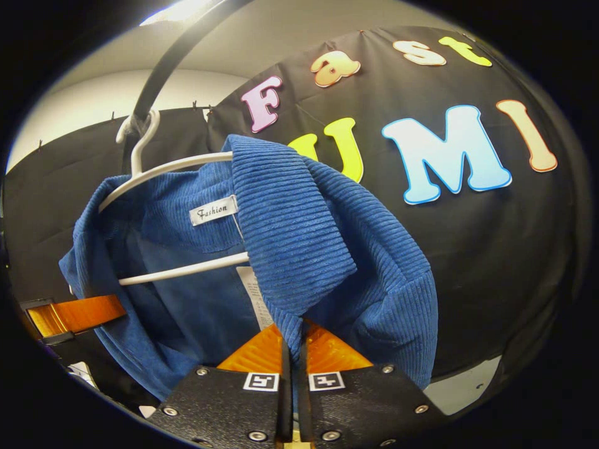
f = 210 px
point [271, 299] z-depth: 100 millimetres
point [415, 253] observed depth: 106 millimetres
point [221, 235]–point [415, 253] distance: 145 millimetres
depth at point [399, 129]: 500 millimetres
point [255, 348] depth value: 88 millimetres
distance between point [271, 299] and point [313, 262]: 32 millimetres
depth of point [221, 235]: 156 millimetres
